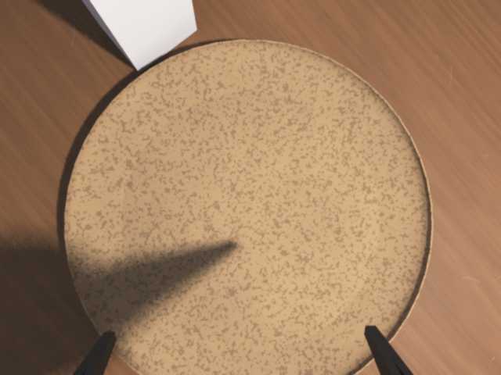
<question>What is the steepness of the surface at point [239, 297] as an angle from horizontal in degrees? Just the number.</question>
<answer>0</answer>
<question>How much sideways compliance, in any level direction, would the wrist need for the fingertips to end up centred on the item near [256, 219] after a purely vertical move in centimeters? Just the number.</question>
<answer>4</answer>
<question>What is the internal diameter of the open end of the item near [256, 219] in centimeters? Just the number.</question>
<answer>22</answer>
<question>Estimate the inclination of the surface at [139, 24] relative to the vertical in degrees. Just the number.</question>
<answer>0</answer>
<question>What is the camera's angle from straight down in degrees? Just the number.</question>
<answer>5</answer>
